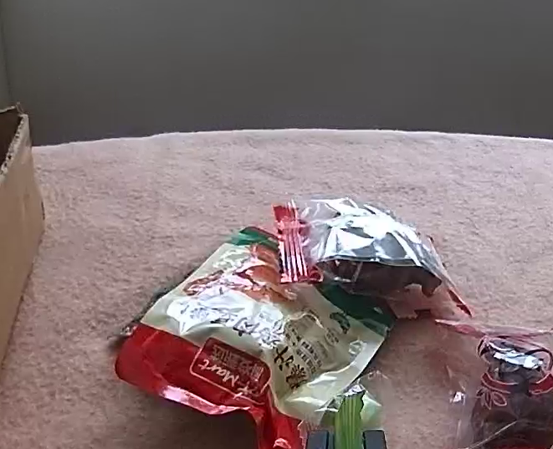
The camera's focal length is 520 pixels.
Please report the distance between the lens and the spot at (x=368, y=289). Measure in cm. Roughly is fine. Close to 20 centimetres.
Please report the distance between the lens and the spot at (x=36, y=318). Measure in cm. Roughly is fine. Close to 20 centimetres.
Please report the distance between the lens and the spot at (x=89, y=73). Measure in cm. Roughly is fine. Close to 72 centimetres.
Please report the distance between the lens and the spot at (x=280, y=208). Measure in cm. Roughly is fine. Close to 22 centimetres.
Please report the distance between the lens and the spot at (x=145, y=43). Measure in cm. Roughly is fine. Close to 71 centimetres.
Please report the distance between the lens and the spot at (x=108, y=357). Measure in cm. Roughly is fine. Close to 19 centimetres.
